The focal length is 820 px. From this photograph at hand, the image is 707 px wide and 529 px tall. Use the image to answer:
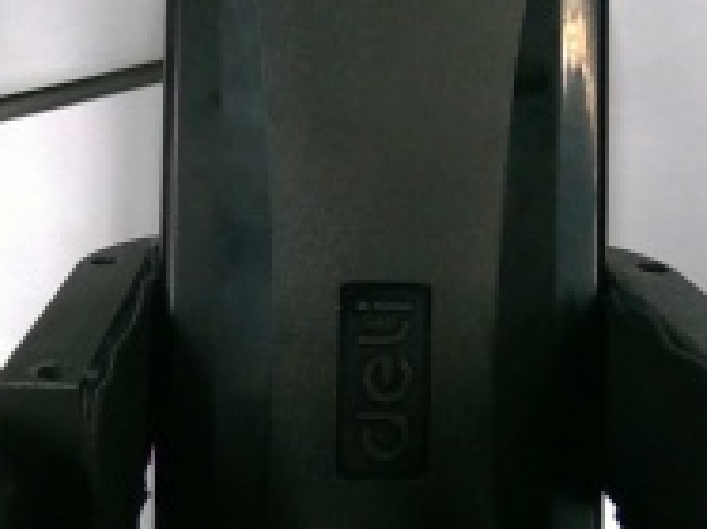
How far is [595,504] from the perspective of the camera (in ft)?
0.268

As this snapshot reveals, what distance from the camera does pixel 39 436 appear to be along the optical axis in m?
0.063

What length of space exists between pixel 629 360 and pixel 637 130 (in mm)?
58

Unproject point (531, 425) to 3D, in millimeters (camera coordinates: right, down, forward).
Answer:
(17, 15, 80)

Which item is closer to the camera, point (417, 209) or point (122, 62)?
point (417, 209)

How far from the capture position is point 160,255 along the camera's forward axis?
0.081 m

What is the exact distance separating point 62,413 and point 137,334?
1.5cm

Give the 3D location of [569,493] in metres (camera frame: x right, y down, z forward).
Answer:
(0.020, 0.022, 0.081)

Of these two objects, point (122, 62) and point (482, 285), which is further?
point (122, 62)

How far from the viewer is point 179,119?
7.8 cm

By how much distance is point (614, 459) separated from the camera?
80 mm

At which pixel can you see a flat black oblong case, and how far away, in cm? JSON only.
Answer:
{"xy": [387, 69], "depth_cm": 7.8}

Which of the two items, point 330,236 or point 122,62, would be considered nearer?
point 330,236

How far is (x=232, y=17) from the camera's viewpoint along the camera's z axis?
77mm

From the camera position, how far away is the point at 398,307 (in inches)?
3.10

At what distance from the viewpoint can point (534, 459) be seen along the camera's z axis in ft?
0.263

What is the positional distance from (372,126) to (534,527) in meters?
0.041

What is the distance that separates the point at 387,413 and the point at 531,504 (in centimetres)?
1.6
